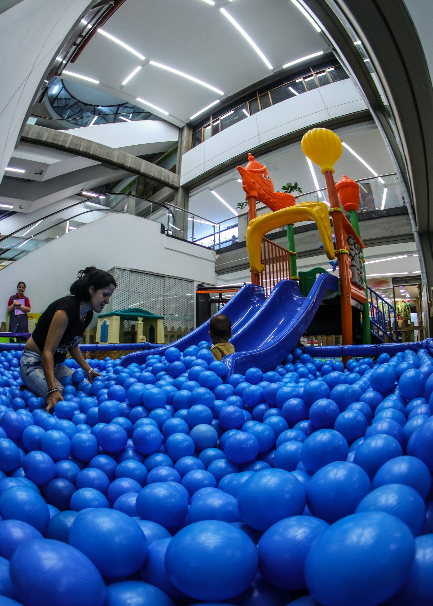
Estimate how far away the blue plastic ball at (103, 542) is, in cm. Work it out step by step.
Edge pixels: (69, 543), (147, 543)
Physical span: about 11.4 cm
Apparent span = 147 - 69 = 78 px
Focal length: about 350 px
Depth = focal length * physical span / apparent span = 350 * 11.4 / 78 = 51.2 cm
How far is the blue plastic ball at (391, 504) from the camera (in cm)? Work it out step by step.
Edge pixels: (360, 501), (422, 527)
Physical span: about 9.5 cm
Apparent span = sqrt((422 - 360)^2 + (527 - 501)^2) = 67 px
Depth = focal length * physical span / apparent span = 350 * 9.5 / 67 = 49.6 cm
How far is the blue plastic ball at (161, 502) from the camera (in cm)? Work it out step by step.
Edge pixels: (135, 505), (188, 505)
Physical span: about 10.6 cm
Apparent span = 188 - 135 = 53 px
Depth = focal length * physical span / apparent span = 350 * 10.6 / 53 = 70.0 cm
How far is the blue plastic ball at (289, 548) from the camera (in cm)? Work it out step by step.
Edge pixels: (303, 515), (275, 586)
Physical span: about 10.5 cm
Apparent span = sqrt((303 - 275)^2 + (586 - 515)^2) = 76 px
Depth = focal length * physical span / apparent span = 350 * 10.5 / 76 = 48.4 cm
